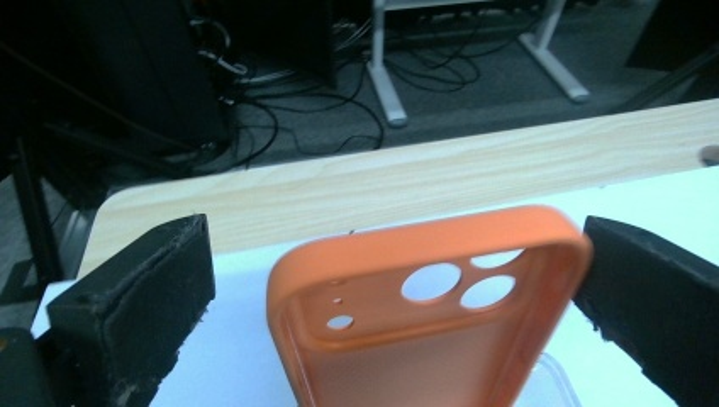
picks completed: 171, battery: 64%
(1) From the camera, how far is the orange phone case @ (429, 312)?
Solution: Roughly 4.1 in.
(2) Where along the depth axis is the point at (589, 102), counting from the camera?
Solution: Looks like 57.3 in.
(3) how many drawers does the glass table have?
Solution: the table looks like light wood, not glass, and no drawers are visible
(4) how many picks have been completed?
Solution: 171 picks
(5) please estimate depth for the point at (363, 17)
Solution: The camera is 70.7 in from the point at (363, 17).
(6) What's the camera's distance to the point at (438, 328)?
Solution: Close to 4.2 in.
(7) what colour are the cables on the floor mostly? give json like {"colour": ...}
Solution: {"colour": "black"}
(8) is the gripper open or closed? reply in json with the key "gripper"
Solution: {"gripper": "open"}
